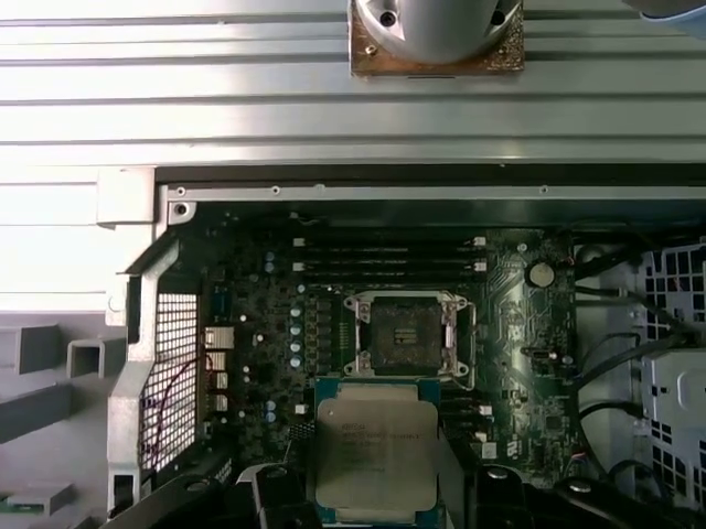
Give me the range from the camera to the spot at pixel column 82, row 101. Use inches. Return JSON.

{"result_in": 16.1}

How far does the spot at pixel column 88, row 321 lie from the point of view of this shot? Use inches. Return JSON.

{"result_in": 15.4}

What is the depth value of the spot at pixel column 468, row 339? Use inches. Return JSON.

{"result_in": 14.4}

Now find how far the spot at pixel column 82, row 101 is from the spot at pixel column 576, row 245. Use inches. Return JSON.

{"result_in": 18.7}

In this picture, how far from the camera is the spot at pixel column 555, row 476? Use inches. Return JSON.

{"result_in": 14.1}

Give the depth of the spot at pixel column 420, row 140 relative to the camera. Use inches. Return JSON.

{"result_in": 15.7}

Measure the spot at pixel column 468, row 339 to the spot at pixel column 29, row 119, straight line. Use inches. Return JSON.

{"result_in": 17.8}

